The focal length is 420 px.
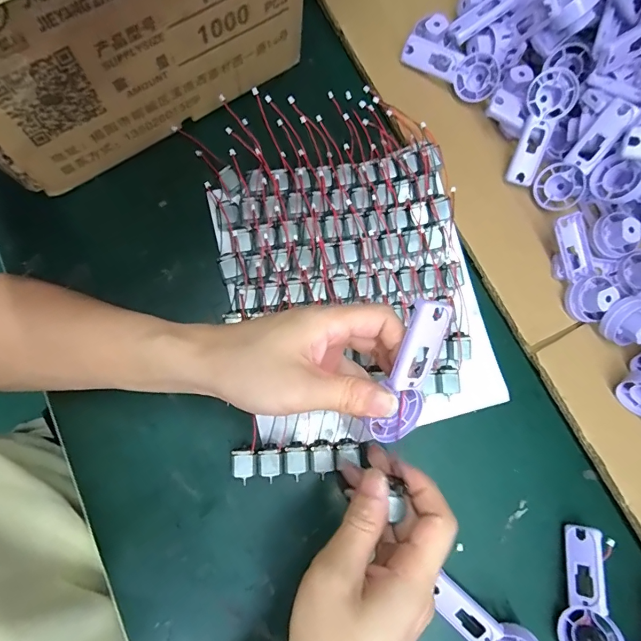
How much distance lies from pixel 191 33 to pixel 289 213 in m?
0.147

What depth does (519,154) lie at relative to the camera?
373 millimetres

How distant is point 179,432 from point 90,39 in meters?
0.277

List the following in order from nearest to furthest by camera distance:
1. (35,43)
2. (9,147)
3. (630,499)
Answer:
(35,43) → (9,147) → (630,499)

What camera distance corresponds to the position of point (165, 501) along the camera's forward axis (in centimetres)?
32.2

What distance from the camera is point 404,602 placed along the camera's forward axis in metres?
0.211

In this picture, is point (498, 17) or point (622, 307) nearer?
point (622, 307)

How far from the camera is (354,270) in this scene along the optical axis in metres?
0.357

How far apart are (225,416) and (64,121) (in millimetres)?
249

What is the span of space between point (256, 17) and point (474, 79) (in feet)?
0.699

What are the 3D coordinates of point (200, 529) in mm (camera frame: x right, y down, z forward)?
(-92, 160, 319)

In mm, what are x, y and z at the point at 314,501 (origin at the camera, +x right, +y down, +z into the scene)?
(-4, 141, 324)

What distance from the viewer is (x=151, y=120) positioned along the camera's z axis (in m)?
0.356

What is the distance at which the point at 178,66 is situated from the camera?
0.325m

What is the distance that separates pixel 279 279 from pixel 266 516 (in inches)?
7.40

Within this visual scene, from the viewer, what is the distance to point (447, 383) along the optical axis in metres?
0.342

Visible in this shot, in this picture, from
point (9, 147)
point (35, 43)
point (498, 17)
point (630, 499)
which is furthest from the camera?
point (498, 17)

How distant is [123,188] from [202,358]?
0.730 ft

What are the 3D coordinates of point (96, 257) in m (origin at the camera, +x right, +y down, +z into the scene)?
(-0.192, -0.054, 0.358)

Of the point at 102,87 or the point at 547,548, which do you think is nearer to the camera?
the point at 102,87

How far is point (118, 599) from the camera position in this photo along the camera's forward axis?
0.304 metres

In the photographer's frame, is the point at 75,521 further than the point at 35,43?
Yes

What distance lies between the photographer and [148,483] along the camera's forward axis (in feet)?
1.059
